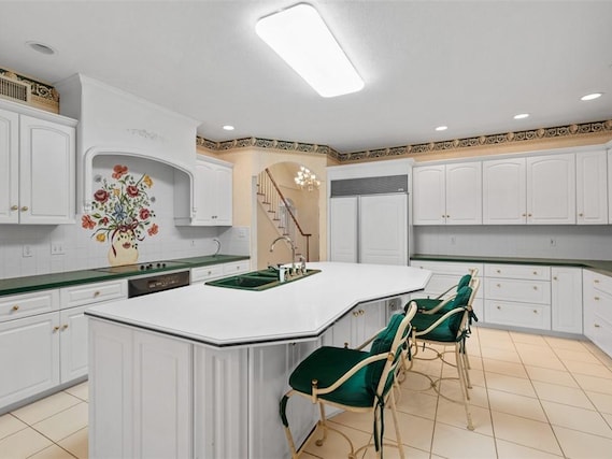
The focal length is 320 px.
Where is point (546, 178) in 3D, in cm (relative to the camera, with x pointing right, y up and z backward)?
(303, 64, -418)

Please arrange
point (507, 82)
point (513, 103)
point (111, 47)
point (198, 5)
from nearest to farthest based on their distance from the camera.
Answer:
point (198, 5) < point (111, 47) < point (507, 82) < point (513, 103)

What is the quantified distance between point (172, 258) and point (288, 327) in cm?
327

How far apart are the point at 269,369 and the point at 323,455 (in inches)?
29.5

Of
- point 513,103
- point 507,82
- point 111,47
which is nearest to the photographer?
point 111,47

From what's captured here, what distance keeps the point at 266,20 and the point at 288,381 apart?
2101 mm

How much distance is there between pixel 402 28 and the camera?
216 centimetres

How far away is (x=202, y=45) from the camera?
2311 millimetres

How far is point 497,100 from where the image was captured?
3411 mm

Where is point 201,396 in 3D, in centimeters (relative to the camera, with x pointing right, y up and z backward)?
(-45, -72, -137)

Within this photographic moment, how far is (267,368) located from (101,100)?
2.87m

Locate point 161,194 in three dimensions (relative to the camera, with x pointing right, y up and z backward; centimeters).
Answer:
(-186, 45, -404)

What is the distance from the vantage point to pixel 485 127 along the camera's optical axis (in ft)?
14.2

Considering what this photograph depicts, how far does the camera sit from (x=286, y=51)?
2.28 m

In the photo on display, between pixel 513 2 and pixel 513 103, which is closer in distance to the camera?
pixel 513 2

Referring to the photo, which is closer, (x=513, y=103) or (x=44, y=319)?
(x=44, y=319)

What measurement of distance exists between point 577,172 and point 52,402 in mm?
5808

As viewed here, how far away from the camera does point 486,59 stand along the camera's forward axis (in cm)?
258

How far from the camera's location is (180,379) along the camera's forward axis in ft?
4.57

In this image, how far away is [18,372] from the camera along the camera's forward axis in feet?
7.19

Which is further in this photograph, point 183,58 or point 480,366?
point 480,366

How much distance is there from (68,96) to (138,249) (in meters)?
1.71

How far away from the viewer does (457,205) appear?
183 inches
